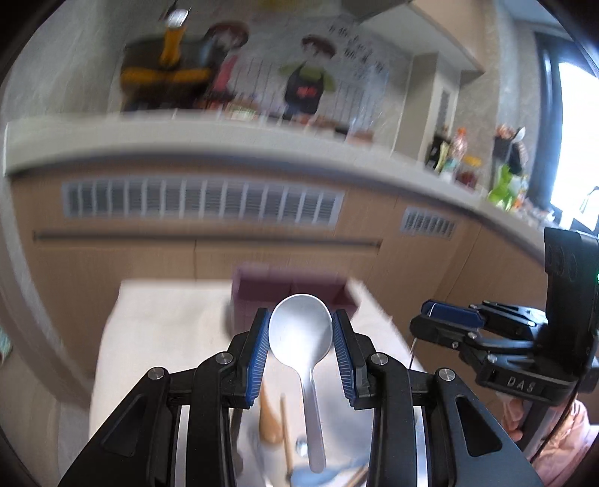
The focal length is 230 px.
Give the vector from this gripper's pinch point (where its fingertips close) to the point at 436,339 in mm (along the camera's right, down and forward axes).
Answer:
(97, 26, 4)

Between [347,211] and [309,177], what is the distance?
118 millimetres

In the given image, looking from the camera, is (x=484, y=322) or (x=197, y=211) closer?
(x=484, y=322)

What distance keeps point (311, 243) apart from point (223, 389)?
0.444 metres

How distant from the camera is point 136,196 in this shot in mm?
323

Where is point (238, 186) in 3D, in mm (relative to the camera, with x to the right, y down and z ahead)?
(-110, -118, 384)

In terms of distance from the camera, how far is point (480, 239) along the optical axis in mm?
628

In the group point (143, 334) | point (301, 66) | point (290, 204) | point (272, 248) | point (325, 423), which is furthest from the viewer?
point (301, 66)

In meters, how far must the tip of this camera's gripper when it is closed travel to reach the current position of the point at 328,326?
0.019

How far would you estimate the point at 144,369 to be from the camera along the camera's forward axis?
0.247 metres

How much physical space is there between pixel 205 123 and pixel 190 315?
1.064ft

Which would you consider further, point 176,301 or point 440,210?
point 440,210

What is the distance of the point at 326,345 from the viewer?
0.414 feet

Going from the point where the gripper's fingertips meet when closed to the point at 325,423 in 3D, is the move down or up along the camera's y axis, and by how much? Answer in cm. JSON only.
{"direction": "down", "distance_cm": 19.7}

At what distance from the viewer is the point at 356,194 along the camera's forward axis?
1.550 feet

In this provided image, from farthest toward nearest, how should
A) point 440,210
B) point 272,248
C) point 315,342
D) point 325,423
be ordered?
point 440,210
point 272,248
point 325,423
point 315,342

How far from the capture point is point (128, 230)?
0.346 meters

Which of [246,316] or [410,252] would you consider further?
[410,252]

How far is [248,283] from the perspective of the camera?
35.0 centimetres

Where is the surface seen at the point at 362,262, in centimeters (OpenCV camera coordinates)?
(16.1, 2.5, 58.0)

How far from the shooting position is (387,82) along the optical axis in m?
0.853

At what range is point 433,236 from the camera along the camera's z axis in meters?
0.635

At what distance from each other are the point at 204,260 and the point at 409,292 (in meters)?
0.664

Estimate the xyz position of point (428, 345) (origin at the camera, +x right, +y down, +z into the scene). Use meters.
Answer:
(0.554, 0.397, 0.826)

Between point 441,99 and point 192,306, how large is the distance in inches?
50.69

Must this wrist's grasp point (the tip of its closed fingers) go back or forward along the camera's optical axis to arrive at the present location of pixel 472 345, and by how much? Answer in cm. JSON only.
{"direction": "back", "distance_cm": 2.3}

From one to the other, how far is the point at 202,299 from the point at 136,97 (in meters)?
0.528
